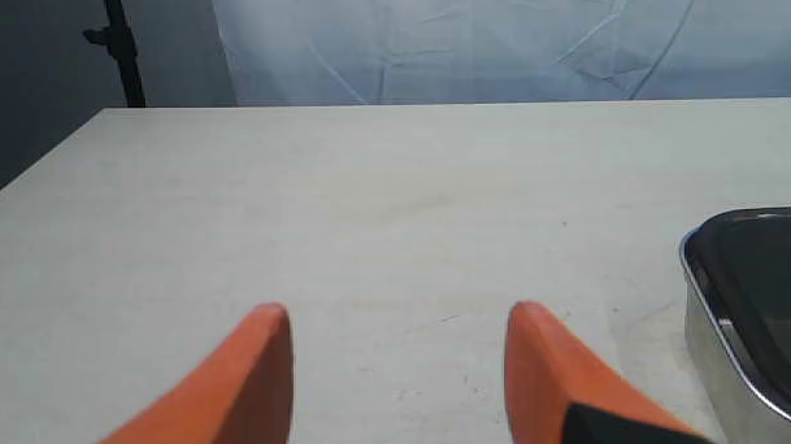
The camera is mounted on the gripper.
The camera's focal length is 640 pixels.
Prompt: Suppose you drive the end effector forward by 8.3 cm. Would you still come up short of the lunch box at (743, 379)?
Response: yes

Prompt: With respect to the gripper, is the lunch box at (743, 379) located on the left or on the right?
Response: right

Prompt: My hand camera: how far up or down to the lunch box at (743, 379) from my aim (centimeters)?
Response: 9.6 cm down

